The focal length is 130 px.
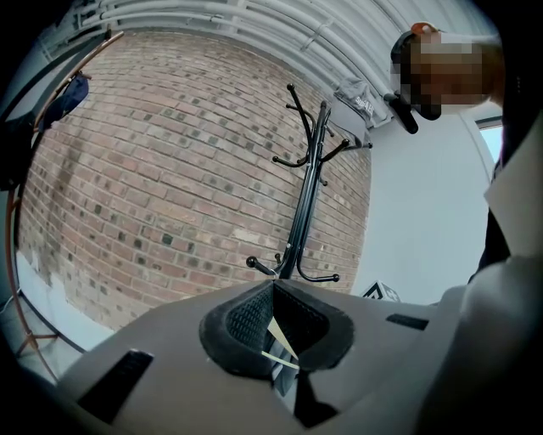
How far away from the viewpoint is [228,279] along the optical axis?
0.54m

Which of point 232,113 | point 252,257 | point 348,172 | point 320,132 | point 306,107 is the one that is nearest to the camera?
point 252,257

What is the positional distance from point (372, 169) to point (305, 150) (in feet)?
3.12

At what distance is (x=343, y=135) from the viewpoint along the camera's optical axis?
0.92 m

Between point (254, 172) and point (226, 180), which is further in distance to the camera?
point (254, 172)

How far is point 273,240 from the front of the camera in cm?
63.3

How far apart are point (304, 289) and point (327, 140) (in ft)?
3.43

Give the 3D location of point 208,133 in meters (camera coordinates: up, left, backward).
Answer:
(0.390, 0.300, -0.498)

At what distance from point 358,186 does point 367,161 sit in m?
0.42

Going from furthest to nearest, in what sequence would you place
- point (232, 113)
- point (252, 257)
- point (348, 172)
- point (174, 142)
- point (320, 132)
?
1. point (348, 172)
2. point (232, 113)
3. point (174, 142)
4. point (320, 132)
5. point (252, 257)

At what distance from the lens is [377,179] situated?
3.471 feet

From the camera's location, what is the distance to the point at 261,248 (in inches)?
23.87

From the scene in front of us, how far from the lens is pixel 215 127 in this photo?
51.0 centimetres

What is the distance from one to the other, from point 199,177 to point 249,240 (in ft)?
1.17

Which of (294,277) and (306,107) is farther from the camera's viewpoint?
(306,107)

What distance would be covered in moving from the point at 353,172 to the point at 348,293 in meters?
1.05

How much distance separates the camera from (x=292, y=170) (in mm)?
686

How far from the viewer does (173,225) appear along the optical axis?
0.45m

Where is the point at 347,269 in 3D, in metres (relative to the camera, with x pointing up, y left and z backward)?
(-0.419, -0.600, -0.906)

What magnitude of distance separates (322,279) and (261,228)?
369 mm

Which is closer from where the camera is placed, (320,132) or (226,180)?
(320,132)

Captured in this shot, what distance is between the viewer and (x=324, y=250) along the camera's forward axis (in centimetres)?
78.6

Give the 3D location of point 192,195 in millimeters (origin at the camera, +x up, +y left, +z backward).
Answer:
(91, 334, -478)
